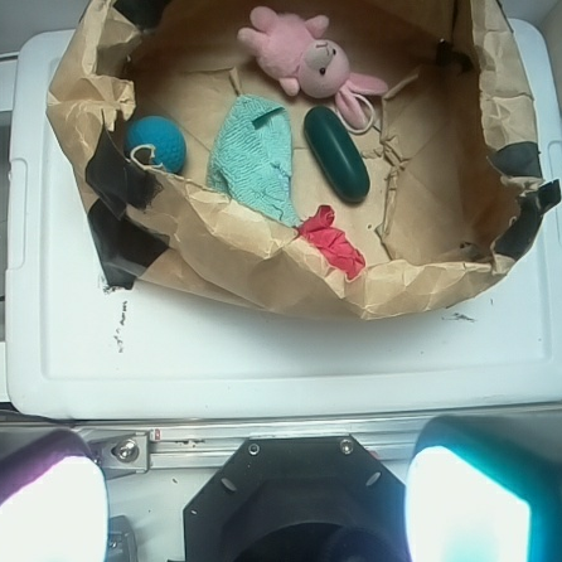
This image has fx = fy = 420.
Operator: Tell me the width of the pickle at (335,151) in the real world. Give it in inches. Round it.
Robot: 1
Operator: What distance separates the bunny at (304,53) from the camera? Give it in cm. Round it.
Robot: 27
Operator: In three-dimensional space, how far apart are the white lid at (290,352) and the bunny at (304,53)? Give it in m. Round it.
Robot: 0.20
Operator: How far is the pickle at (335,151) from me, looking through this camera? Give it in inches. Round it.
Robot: 11
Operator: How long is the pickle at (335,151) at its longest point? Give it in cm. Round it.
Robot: 7
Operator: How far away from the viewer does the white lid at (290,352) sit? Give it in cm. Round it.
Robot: 29
